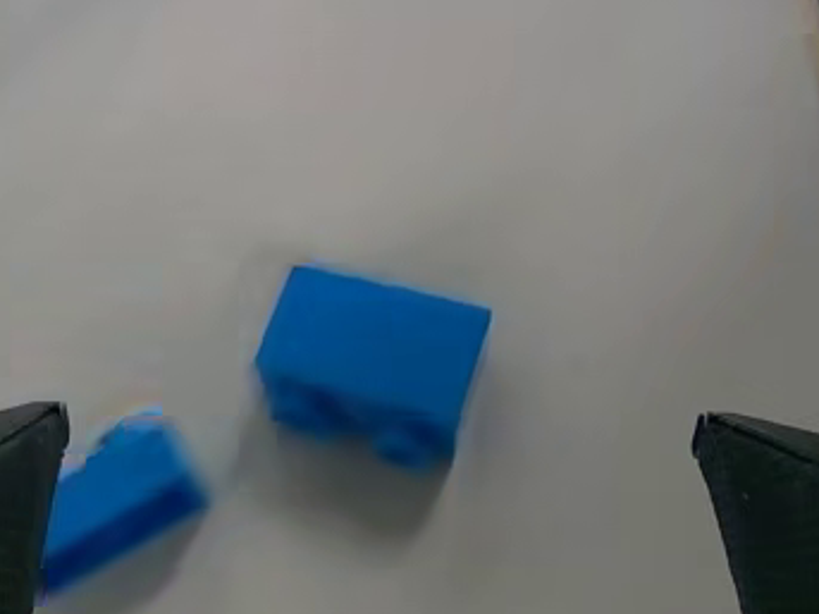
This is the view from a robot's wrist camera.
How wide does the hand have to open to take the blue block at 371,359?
0.032 m
